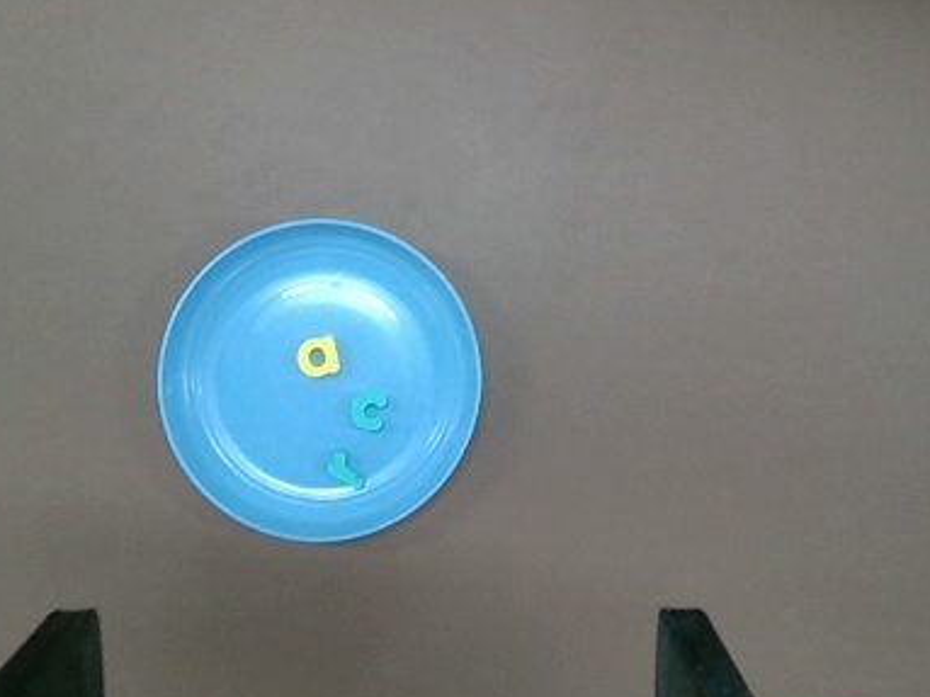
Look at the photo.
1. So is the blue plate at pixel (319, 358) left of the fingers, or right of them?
Left.
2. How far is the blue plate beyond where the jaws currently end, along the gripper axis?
42.8 cm.
